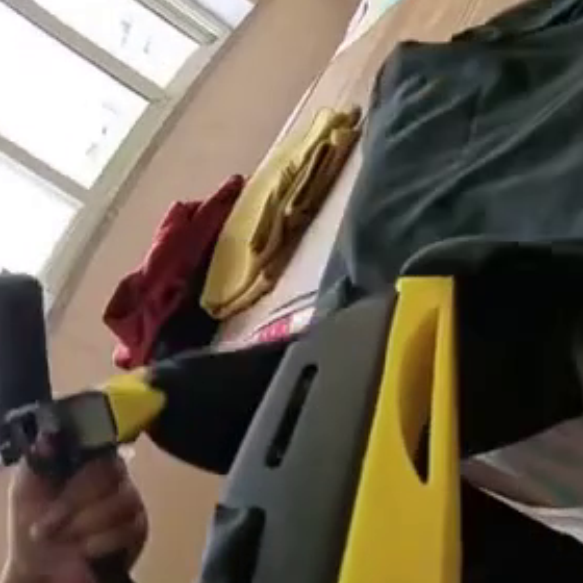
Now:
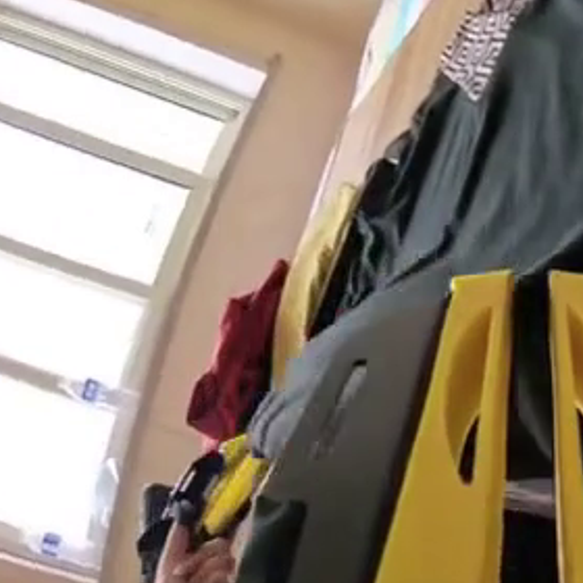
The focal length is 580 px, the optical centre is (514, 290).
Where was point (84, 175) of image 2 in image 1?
[48, 63]
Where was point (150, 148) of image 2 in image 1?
[122, 52]
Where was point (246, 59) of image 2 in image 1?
out of view
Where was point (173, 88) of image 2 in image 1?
out of view
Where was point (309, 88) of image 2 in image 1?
[293, 29]
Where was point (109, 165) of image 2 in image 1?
[76, 58]
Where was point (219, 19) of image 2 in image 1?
out of view
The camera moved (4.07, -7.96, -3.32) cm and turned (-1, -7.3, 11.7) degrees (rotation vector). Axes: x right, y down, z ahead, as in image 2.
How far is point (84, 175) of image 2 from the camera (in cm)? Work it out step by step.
In image 1: (48, 63)
Lens distortion: too large to triangulate
Depth ≈ 194.8 cm
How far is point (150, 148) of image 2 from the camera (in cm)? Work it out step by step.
In image 1: (122, 52)
Lens distortion: too large to triangulate
Depth ≈ 213.3 cm
